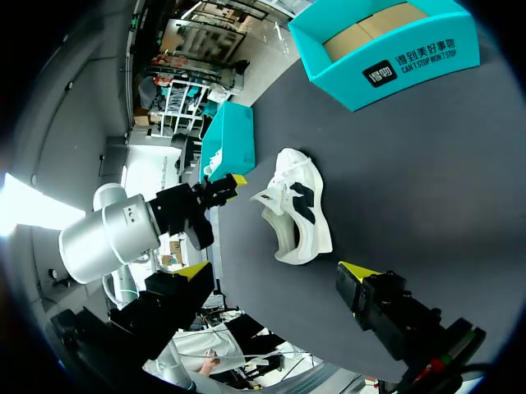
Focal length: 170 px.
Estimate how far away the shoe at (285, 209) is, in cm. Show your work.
Real span ≈ 13.6 cm
Opposite edges: (265, 218), (320, 195)
Span in pixels = √((320 − 265)² + (218 − 195)²) = 60 px
Depth = focal length × real span / span in pixels = 170 × 13.6 / 60 = 38.5 cm
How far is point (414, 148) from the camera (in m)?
0.22
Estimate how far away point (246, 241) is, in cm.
69.7
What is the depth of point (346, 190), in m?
0.34
